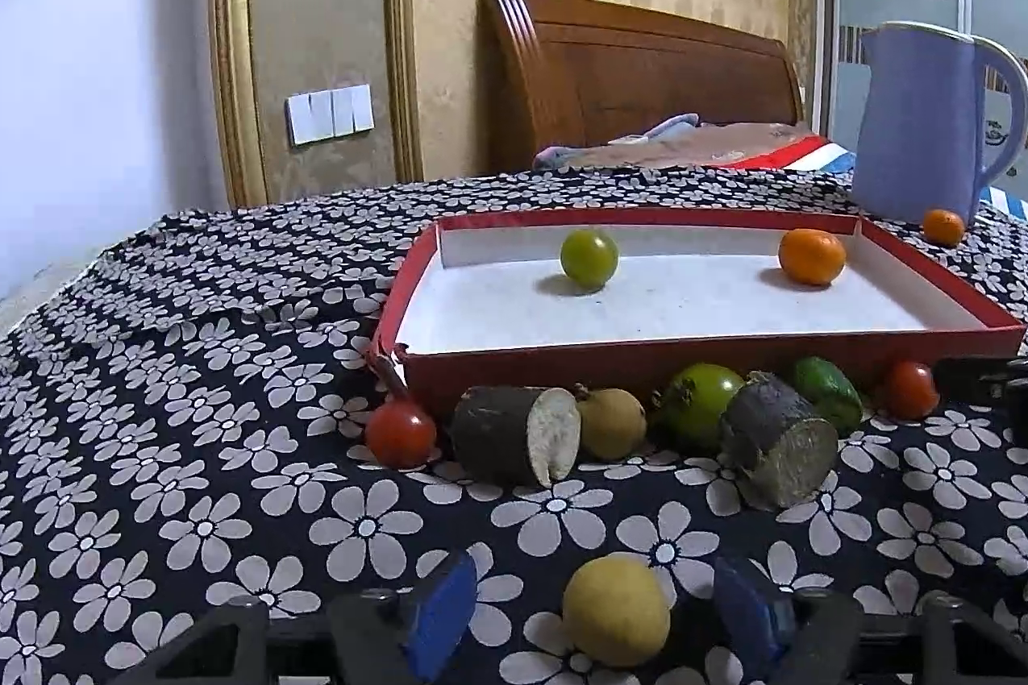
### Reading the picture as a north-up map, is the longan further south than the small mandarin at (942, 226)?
yes

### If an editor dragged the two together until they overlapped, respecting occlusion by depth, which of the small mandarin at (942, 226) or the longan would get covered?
the small mandarin

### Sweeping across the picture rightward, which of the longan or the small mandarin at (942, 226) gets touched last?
the small mandarin

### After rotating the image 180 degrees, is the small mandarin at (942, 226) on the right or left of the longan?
left

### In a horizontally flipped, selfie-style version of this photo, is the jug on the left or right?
left

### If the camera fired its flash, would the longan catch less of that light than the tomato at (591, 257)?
no

